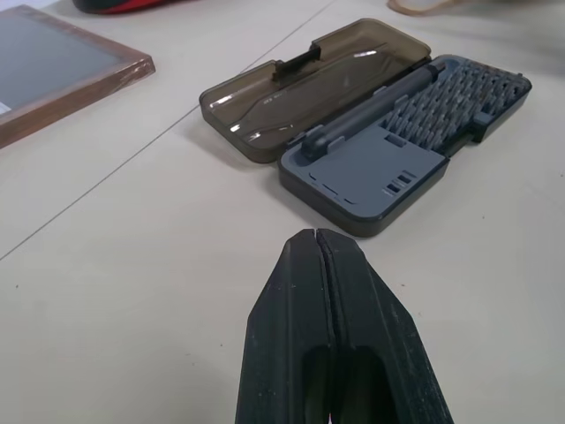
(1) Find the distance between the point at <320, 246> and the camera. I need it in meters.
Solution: 0.081 m from the camera.
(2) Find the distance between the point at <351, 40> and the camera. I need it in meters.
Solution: 0.340 m from the camera.
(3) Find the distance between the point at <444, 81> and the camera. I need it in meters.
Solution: 0.269 m from the camera.
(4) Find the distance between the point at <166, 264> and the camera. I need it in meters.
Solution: 0.196 m from the camera.
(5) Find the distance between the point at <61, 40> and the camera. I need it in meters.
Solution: 0.380 m from the camera.
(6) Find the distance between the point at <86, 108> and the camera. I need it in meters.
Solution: 0.317 m from the camera.
